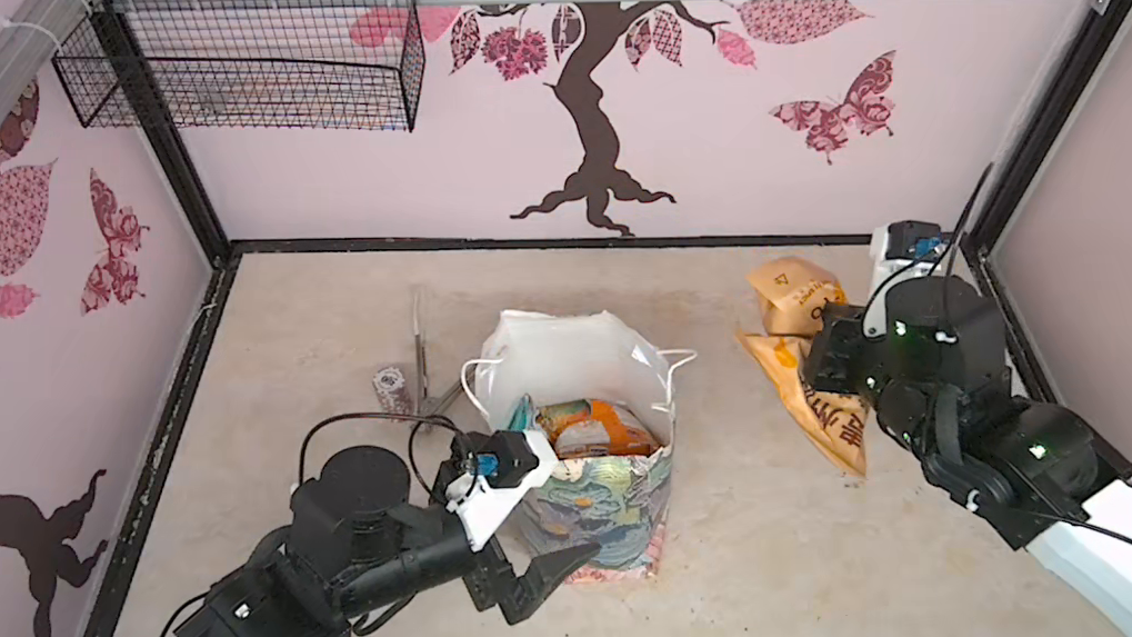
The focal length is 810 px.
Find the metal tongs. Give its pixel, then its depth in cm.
(419, 347), 109.5 cm
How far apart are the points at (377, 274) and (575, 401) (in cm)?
41.6
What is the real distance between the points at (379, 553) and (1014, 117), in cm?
106.6
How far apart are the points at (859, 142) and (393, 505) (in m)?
0.93
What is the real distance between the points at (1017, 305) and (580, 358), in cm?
73.1
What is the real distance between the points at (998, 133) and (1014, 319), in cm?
27.4
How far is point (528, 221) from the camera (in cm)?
124.9
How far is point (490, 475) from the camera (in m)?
0.55
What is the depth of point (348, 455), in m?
0.53
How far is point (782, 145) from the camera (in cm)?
116.3
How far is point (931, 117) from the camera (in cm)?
114.6
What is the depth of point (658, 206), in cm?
123.1
